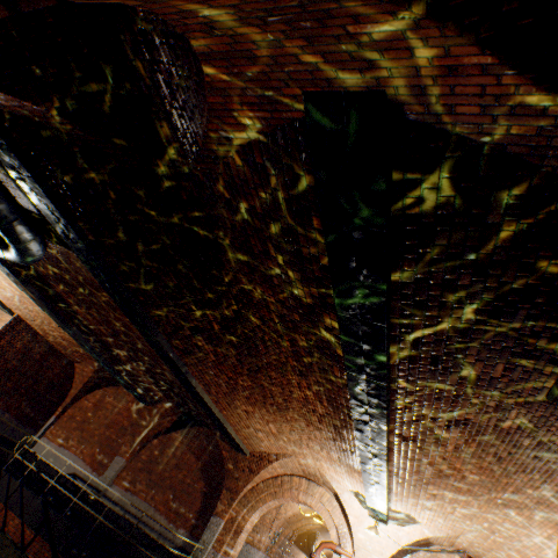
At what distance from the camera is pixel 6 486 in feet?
42.0

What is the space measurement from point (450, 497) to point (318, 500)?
20.2ft

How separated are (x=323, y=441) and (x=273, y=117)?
8.01m

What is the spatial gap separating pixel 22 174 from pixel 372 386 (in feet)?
18.7

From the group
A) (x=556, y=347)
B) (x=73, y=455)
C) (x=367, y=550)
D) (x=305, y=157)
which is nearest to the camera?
(x=305, y=157)

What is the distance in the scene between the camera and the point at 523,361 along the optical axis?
149 inches

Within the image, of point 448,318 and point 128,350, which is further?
point 128,350

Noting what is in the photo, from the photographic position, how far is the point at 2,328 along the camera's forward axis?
1468cm

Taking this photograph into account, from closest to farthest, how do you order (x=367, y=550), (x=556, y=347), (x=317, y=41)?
(x=317, y=41) → (x=556, y=347) → (x=367, y=550)

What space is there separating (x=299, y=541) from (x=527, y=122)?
2375cm

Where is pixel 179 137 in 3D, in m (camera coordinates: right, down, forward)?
(-1.05, -1.49, 4.10)

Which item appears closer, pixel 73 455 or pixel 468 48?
pixel 468 48

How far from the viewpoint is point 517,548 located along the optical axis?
7.86 meters

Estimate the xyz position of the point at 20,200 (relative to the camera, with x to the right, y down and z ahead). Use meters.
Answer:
(-4.94, -1.48, 7.43)

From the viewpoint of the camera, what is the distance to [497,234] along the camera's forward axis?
113 inches

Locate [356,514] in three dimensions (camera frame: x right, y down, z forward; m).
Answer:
(2.41, 7.30, 10.96)

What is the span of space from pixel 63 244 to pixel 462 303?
767 cm

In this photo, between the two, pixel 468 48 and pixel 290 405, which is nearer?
pixel 468 48

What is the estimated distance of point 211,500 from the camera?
13.1 meters

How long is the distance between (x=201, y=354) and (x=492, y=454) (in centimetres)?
587

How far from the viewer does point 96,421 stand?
16591 mm

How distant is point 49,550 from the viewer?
36.3 feet

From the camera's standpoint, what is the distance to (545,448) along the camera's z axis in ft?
15.6
